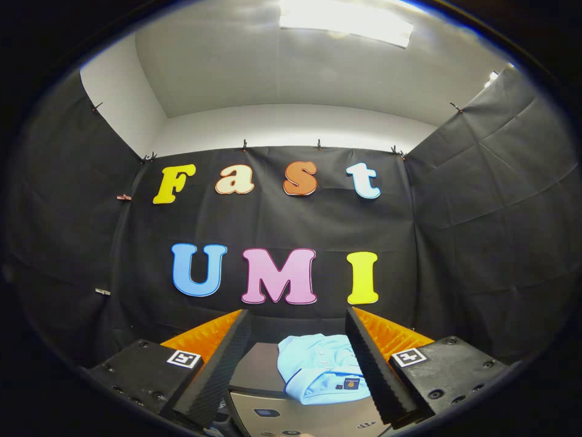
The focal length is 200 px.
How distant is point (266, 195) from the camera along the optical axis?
112.8 centimetres

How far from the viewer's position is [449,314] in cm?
59.2

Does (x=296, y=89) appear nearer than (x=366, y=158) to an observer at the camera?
No

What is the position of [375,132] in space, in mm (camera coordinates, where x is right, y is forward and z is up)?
(1076, 2204, 1283)

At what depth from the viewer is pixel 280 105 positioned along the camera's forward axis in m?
2.409

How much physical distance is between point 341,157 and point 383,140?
1.376 m

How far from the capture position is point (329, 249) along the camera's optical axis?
968mm

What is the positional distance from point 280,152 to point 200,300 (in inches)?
44.87

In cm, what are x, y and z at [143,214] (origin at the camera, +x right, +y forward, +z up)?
(-99.6, 108.8, 4.1)

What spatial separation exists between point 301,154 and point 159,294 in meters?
1.321

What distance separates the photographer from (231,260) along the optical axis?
95.3 centimetres

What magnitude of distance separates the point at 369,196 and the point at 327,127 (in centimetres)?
157.2

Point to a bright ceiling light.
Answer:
[344, 20]

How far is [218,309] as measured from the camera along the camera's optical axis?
83.6 cm

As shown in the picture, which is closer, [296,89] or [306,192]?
[306,192]

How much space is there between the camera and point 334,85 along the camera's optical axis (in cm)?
202.2

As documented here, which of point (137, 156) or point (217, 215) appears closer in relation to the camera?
point (217, 215)

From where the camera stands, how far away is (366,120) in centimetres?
231.9
